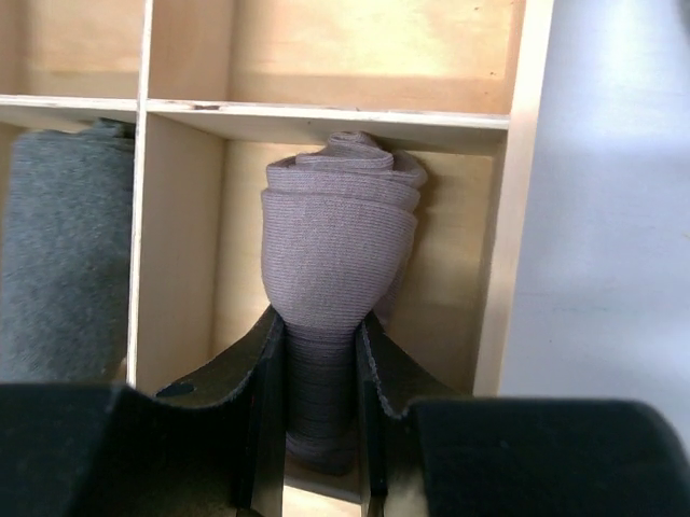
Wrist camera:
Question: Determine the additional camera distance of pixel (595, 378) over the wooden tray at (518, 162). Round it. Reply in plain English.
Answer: The camera's distance to pixel (595, 378) is greater than its distance to the wooden tray at (518, 162) by 5 centimetres.

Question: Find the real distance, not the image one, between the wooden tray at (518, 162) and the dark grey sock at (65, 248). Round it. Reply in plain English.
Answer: The distance of the wooden tray at (518, 162) from the dark grey sock at (65, 248) is about 14 centimetres.

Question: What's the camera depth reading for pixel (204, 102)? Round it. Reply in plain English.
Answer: The camera is separated from pixel (204, 102) by 12 centimetres.

